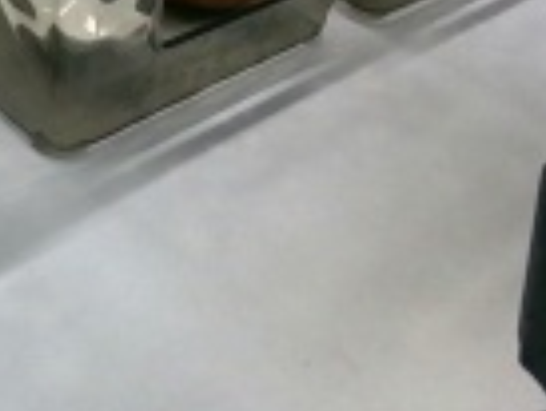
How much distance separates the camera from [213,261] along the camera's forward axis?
0.257 m

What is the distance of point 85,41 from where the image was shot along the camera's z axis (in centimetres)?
24.4

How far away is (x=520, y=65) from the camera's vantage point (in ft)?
1.282

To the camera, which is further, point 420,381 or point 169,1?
point 169,1

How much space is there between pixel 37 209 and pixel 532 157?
188 mm

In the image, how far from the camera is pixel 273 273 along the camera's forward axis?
26.0 cm

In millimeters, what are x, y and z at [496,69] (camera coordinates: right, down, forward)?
(93, -58, 384)

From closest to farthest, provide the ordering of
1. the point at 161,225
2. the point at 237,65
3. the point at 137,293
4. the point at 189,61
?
1. the point at 137,293
2. the point at 161,225
3. the point at 189,61
4. the point at 237,65

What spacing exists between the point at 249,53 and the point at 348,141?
50mm

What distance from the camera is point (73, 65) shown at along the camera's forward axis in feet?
0.815

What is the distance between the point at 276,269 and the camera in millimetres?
262

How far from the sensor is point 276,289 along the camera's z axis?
0.256 metres

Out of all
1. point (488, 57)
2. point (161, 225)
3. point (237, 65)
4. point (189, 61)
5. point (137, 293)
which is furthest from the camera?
point (488, 57)

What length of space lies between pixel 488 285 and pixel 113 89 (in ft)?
0.430

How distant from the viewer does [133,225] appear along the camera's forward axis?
259 mm

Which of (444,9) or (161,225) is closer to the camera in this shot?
(161,225)

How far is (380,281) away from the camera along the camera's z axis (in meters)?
0.270

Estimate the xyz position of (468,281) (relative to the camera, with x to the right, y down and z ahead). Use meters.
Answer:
(0.059, 0.023, 0.281)

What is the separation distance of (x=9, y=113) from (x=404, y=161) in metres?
0.140

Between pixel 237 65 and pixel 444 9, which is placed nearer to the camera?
pixel 237 65

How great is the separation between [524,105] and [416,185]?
0.275 ft

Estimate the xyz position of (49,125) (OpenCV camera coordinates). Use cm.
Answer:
(-7.0, -2.5, 26.4)

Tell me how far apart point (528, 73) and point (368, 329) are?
182 mm
